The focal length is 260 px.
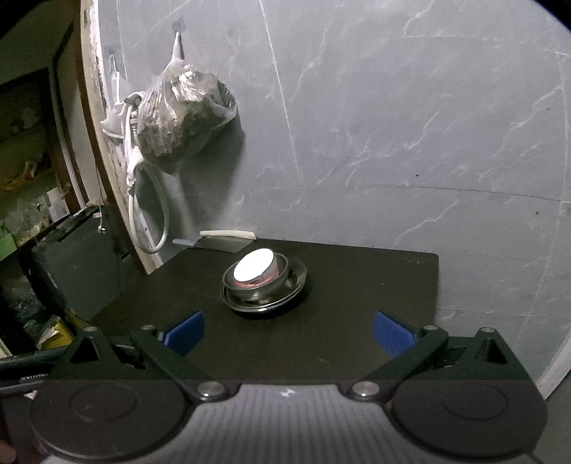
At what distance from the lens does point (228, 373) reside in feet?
1.21

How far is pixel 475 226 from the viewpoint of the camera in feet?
1.50

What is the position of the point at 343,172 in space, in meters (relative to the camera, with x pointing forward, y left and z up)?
(0.556, -0.118, 0.172)

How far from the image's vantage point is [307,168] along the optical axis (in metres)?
0.59

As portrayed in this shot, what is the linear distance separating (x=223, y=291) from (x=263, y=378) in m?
0.21

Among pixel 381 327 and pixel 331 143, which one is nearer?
pixel 381 327

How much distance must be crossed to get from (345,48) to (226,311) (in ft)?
1.89

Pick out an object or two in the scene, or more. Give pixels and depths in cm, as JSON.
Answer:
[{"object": "steel bowl", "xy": [257, 291], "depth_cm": 46.3}, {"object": "plastic bag", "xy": [182, 114], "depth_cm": 50.6}, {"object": "cleaver", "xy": [221, 245], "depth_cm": 76.9}, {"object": "black table", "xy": [357, 286], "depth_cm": 50.0}, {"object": "white hose", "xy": [150, 214], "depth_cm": 90.0}, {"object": "steel plate", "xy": [298, 282], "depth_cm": 49.8}]

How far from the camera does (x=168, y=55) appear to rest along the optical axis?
0.56m

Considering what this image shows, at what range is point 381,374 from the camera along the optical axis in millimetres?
63

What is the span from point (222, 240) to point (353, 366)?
22.67 inches

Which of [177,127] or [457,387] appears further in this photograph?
[177,127]

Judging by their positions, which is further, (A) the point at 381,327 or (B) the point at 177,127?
(B) the point at 177,127

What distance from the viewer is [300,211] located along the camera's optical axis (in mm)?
663

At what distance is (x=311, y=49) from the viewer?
43.0 centimetres

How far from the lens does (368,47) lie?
0.38 m

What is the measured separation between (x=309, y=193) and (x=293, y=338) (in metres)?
0.35

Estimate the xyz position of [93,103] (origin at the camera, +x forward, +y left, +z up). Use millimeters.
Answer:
(648, 706, 532)
